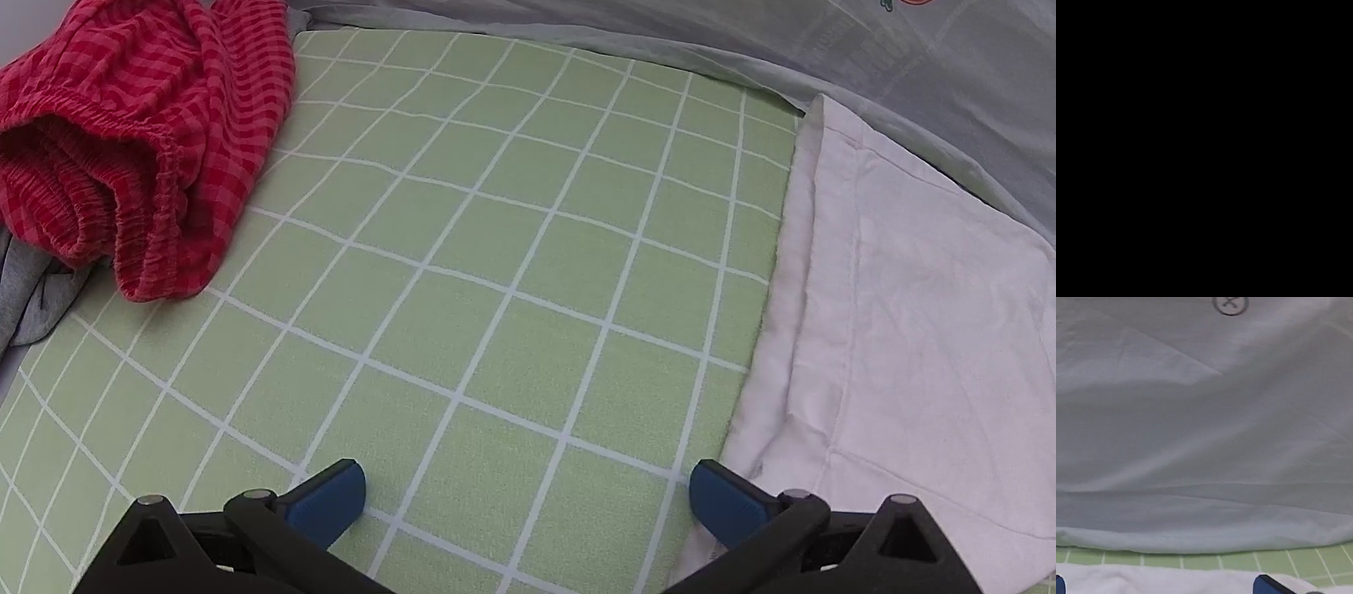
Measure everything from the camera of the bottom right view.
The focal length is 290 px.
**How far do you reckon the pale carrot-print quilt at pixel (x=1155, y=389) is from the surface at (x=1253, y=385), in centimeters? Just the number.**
8.3

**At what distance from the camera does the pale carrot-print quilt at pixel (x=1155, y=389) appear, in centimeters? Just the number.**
23.9

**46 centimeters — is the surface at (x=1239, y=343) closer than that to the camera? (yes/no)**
yes

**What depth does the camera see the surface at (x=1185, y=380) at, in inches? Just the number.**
9.4

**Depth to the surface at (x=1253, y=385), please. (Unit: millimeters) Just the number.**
251

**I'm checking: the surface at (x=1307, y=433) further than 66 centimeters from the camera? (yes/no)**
no

